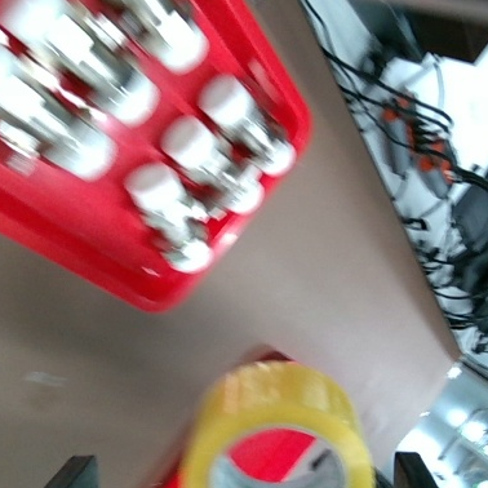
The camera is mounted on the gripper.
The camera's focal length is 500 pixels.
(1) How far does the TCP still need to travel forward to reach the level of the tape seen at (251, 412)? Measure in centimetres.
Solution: 13
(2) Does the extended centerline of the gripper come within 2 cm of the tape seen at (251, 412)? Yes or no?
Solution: No.
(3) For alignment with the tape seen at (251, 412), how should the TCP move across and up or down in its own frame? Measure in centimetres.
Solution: left: 1, down: 3
